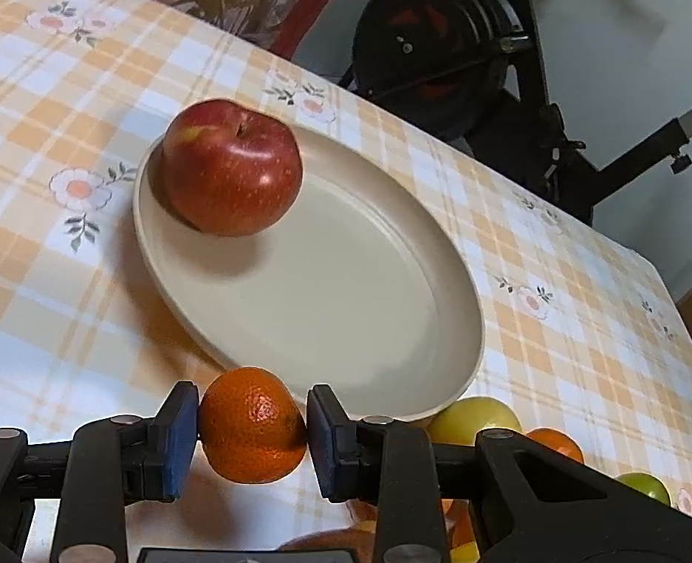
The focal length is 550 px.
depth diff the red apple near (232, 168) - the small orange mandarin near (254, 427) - 3.4 inches.
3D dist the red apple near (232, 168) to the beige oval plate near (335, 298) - 3.6 inches.
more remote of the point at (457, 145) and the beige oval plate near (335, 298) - The point at (457, 145).
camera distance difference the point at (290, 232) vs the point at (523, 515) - 8.8 inches.
